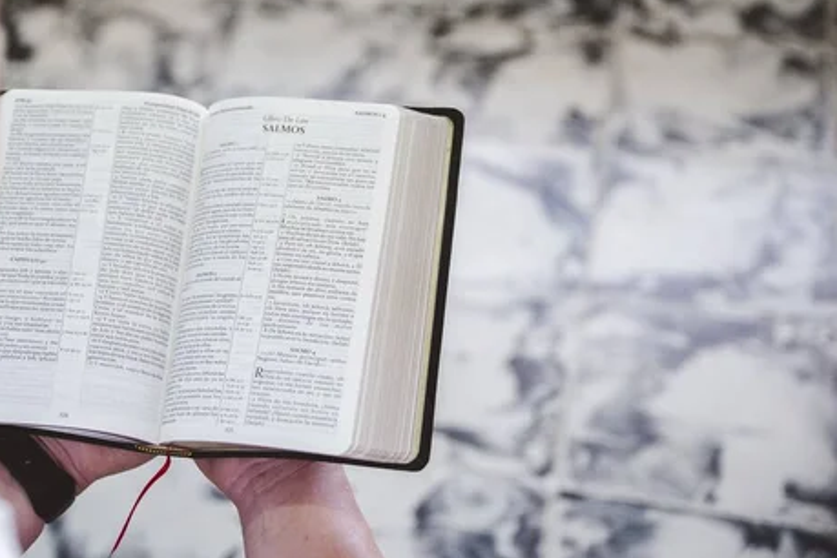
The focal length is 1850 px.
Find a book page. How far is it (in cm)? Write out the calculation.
Position in the image: (281, 274)
Opposite edges: (248, 442), (314, 103)
Span in the image = √((314 - 248)² + (442 - 103)²) = 345 px
Physical span ≈ 17.3 cm
Distance = focal length × physical span / span in the image = 1850 × 17.3 / 345 = 92.8 cm
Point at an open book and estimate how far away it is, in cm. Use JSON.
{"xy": [203, 278], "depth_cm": 93.6}
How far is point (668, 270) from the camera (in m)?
1.289
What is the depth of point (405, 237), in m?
0.926
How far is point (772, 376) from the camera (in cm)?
123.3
